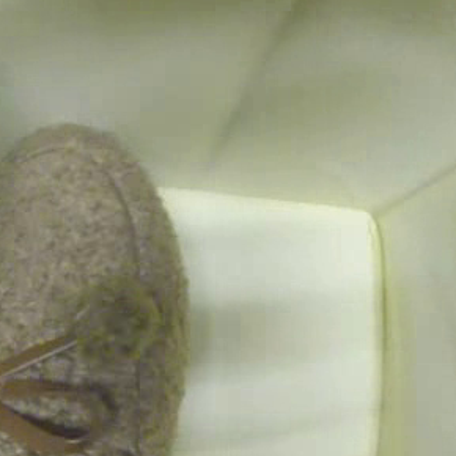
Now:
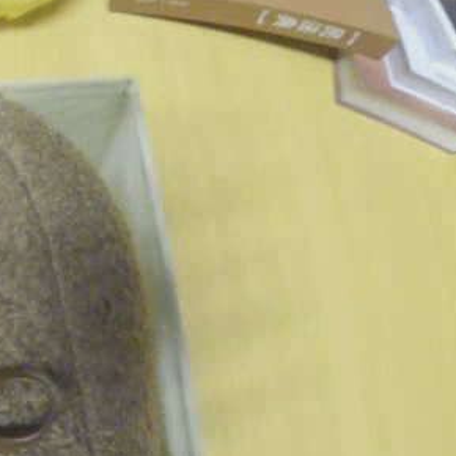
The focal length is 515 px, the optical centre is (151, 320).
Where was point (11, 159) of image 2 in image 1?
moved
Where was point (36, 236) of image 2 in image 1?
moved
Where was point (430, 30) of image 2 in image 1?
out of view
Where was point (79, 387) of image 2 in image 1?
moved
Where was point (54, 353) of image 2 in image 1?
moved
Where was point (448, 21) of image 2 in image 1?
out of view
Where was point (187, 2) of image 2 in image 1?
out of view
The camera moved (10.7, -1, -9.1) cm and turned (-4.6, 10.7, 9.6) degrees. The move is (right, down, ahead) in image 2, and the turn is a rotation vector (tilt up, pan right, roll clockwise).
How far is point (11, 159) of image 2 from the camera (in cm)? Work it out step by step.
Match in image 1: it moved, so can't triangulate
Depth ≈ 11.0 cm
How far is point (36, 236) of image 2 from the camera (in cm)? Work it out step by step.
Match in image 1: it moved, so can't triangulate
Depth ≈ 10.7 cm
